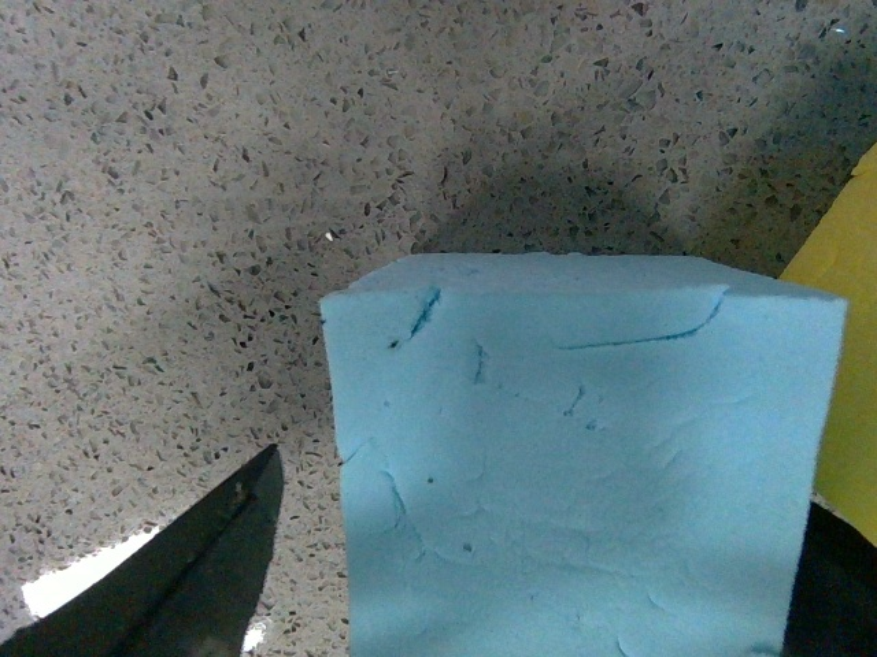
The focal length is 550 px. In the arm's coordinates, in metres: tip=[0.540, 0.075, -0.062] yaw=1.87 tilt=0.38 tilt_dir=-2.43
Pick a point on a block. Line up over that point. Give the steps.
Block: pixel (583, 467)
Going straight down, the gripper lands at: (482, 457)
Offset right in the image ≈ 0.014 m
Offset up in the image ≈ 0.012 m
Image right, in the arm's axes = (cos(yaw), sin(yaw)) = (cos(1.87), sin(1.87)) = (-0.295, 0.956)
Image up, in the arm's axes = (-sin(yaw), cos(yaw)) = (-0.956, -0.295)
Move = offset right · image right + offset up · image up = 0.014 · (-0.295, 0.956) + 0.012 · (-0.956, -0.295) = (-0.016, 0.010) m
New position = tip + move = (0.540, 0.075) + (-0.016, 0.010) = (0.524, 0.085) m
Distance to move = √((-0.016)² + 0.010²) = 0.019 m
Lined up before moving (within 0.02 m)? 0.019 < 0.02, so yes
